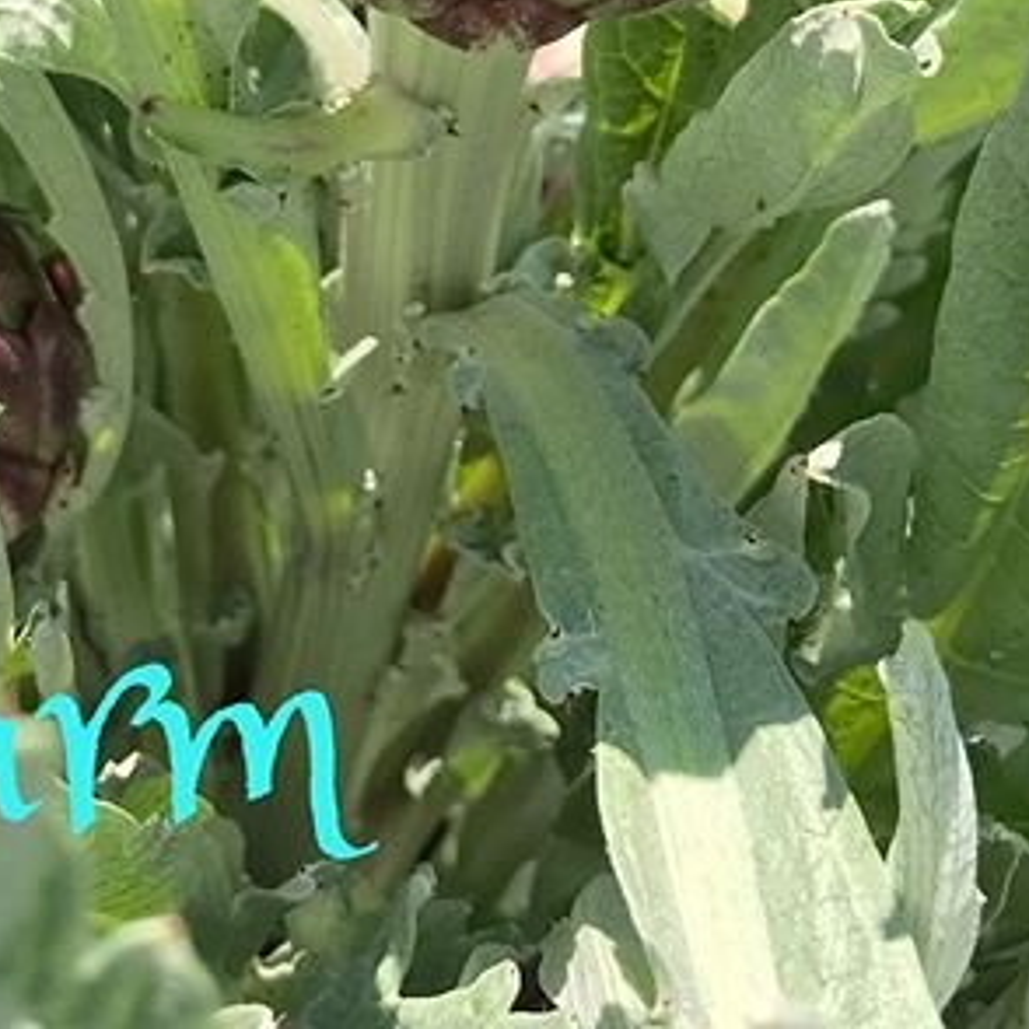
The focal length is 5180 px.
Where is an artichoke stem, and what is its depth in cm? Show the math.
Location: (397, 379)
Edges: (355, 813), (460, 50)
Size in pixels = √((460 − 355)² + (813 − 50)²) = 770 px
Actual size ≈ 11.1 cm
Depth = focal length × actual size / size in pixels = 5180 × 11.1 / 770 = 74.7 cm
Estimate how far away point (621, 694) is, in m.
0.650
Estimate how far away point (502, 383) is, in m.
0.709
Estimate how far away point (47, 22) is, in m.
0.661
